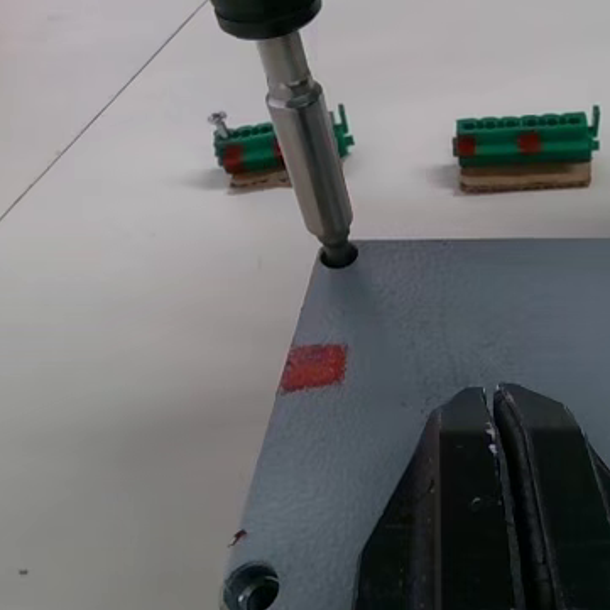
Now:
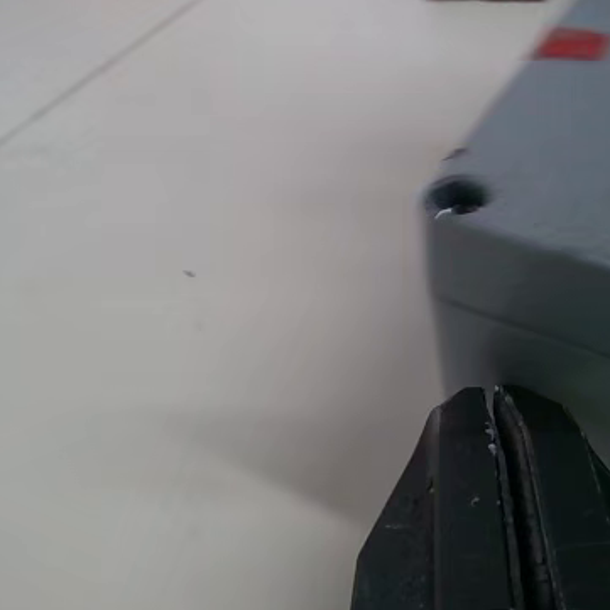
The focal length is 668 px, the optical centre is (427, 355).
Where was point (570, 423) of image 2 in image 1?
on the gripper
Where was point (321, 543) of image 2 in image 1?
out of view
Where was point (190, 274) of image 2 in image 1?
[33, 583]
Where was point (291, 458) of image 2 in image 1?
out of view
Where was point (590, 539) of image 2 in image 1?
on the gripper
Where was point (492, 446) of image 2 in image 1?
on the gripper
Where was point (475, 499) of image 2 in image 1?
on the gripper
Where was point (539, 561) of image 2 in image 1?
on the gripper
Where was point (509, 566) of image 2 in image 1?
on the gripper
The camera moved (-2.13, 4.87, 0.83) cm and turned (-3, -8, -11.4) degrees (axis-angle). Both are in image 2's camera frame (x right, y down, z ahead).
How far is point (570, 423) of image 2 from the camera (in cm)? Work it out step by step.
Match in image 1: it moves with the camera, so can't triangulate
Depth by eye ~ 8.0 cm
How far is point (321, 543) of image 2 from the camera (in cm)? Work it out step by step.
Match in image 1: out of view, so can't triangulate
Depth by eye ~ 11.7 cm
